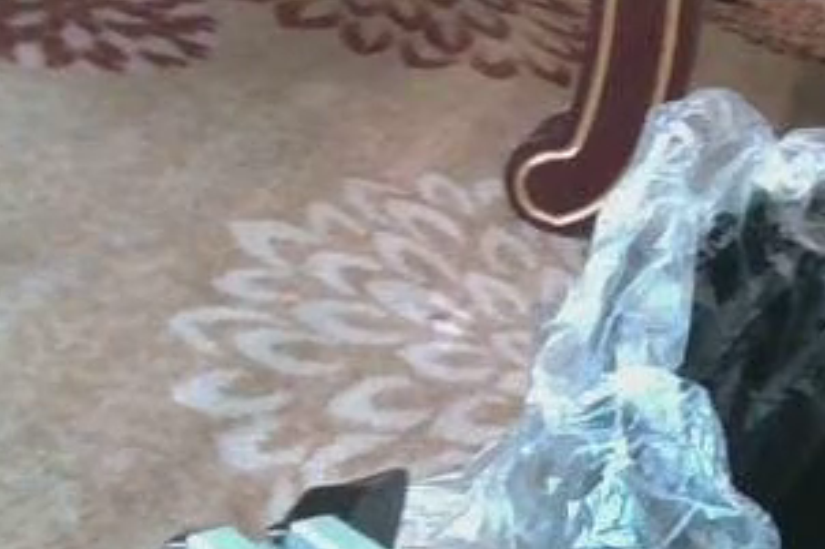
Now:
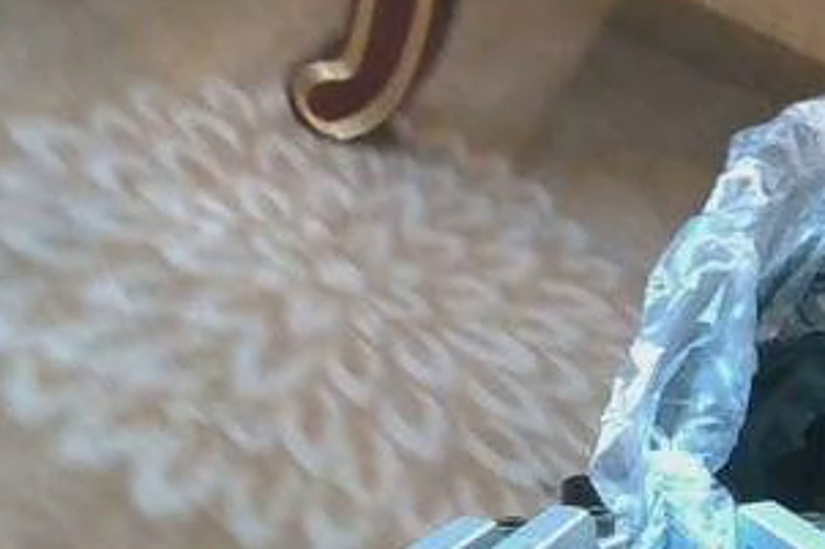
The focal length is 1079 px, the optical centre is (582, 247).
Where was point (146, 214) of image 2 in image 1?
[380, 317]
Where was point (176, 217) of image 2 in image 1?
[411, 319]
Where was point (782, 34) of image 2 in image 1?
out of view
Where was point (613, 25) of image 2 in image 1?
[801, 103]
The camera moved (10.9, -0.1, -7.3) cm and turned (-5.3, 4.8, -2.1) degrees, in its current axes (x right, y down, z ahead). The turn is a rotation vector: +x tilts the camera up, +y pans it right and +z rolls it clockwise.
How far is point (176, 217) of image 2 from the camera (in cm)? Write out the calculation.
Same point in image 1: (411, 319)
Lens distortion: small
Corrected for the turn = (411, 319) rotated by (5.3, -4.8, 2.1) degrees = (316, 211)
Shift in x = 316 - 176 = 140 px
Pixels from centre = 316 - 582 = -266 px
Depth = (focal length * move right - pixels from centre * move ahead) / shift = (1079 * 10.9 - (-266) * (-7.3)) / 140 = (11761.1 - 1941.8) / 140 = 9819.3 / 140 = 70.1 cm
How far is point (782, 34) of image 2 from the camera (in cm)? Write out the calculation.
Same point in image 1: out of view, so can't triangulate
Depth ≈ 139.4 cm
